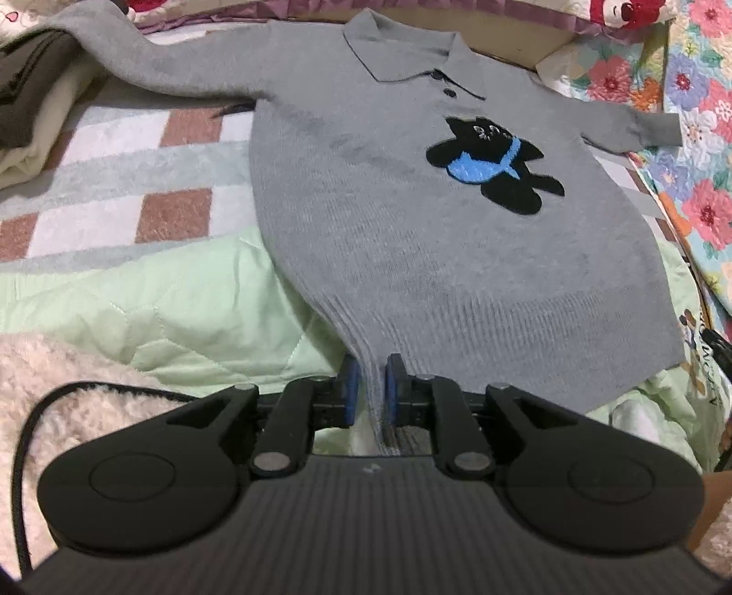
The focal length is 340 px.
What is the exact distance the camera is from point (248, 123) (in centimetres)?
33.8

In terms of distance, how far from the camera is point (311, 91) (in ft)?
1.205

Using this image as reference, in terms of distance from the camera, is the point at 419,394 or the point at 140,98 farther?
the point at 140,98

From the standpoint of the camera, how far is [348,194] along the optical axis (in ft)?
0.969

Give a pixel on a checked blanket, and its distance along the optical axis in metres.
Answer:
[114,182], 0.266 metres

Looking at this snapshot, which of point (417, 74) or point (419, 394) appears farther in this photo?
point (417, 74)

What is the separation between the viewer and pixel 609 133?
1.895ft

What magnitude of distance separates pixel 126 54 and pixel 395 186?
1.244 feet

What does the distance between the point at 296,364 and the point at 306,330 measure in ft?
0.077

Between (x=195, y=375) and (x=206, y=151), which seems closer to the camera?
(x=195, y=375)

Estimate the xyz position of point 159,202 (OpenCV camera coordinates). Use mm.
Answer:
(-194, -73, 268)

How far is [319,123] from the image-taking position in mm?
340

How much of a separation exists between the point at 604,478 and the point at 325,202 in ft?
0.894

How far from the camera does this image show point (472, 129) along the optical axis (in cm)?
40.3

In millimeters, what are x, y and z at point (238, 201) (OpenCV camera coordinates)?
(-118, -73, 288)

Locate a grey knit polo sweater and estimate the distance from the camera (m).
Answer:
(411,219), 0.295 m

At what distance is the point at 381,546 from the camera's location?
40mm

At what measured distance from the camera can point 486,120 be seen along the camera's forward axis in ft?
1.418

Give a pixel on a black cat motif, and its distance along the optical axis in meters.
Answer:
(494, 165), 0.376 meters

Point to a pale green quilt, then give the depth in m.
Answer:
(160, 311), 0.186 m

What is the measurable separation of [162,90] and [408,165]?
310mm
